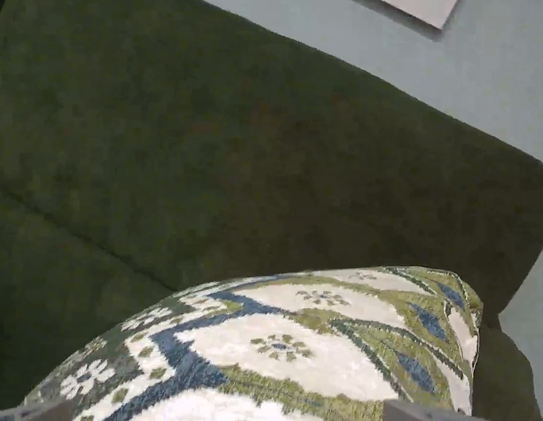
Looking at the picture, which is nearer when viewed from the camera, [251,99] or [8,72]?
[251,99]

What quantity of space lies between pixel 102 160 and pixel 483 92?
0.76m

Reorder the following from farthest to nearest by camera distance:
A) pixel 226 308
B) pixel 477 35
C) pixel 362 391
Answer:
pixel 477 35 > pixel 226 308 > pixel 362 391

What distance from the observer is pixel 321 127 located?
2.377 ft

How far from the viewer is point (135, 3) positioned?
775mm

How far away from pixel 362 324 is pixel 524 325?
38.56 inches

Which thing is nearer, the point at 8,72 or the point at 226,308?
the point at 226,308

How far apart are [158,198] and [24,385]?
14.04 inches

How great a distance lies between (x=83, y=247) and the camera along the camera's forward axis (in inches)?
30.87

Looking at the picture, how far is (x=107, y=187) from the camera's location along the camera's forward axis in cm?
77.3

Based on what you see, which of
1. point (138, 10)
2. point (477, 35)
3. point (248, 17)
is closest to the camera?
point (138, 10)

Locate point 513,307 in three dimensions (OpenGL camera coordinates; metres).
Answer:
(0.588, -0.224, -1.122)

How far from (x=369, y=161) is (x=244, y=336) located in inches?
17.63

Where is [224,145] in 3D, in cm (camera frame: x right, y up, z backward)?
(-7.0, 10.2, -74.0)

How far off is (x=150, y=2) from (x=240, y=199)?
0.36m

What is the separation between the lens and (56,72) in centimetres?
77.9

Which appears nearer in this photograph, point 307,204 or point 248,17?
point 307,204

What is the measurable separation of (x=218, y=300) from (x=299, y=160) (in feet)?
1.22

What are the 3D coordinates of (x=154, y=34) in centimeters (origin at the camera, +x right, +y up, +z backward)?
(-18.3, 28.4, -76.2)

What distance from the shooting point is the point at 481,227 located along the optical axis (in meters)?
0.70

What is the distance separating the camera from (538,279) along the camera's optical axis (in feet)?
3.54

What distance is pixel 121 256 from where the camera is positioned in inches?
31.40

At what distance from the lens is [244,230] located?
737 mm
